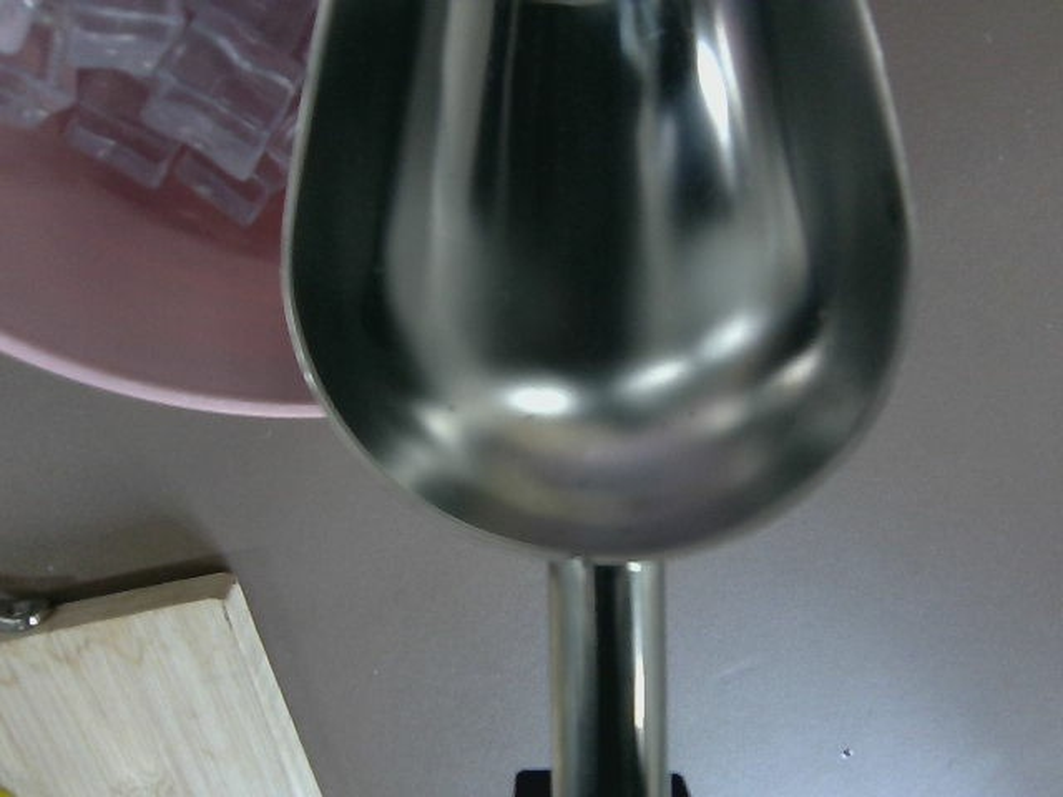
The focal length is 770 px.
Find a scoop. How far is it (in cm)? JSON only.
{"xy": [600, 231], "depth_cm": 13.5}
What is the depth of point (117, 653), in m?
0.255
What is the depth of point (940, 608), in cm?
31.1
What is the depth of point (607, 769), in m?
0.095
